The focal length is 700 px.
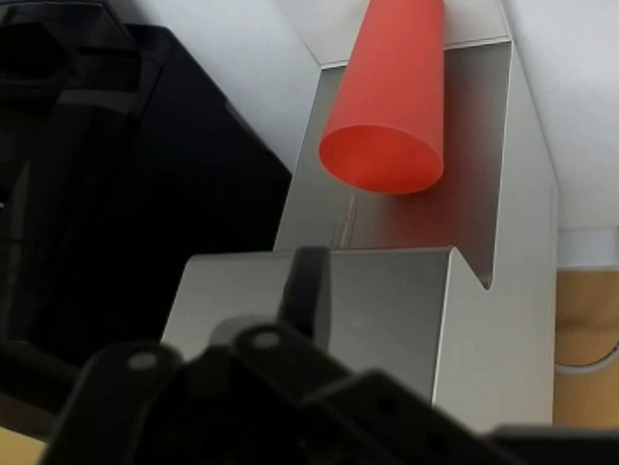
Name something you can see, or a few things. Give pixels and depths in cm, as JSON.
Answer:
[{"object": "black coffee machine", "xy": [92, 204], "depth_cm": 58.1}]

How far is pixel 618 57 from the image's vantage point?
0.566m

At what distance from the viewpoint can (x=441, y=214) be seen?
50.0 cm

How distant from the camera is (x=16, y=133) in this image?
2.254 feet

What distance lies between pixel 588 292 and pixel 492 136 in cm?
36.0

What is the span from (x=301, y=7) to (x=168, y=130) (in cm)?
17.5

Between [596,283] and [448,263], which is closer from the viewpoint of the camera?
[448,263]

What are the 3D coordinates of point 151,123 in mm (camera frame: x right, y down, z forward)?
(-140, -98, 638)

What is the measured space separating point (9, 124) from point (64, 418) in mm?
650

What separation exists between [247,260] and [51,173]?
23.8cm

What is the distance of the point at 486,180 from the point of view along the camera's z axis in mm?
495

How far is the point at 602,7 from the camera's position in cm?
52.4

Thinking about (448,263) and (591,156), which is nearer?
(448,263)

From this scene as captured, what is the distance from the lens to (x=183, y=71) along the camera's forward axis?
678mm

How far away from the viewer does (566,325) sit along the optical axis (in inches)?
30.68

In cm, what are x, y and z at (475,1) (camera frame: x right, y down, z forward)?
(13.0, -18.1, 52.7)

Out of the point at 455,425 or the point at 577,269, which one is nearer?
the point at 455,425

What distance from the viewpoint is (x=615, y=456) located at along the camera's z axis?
89 millimetres
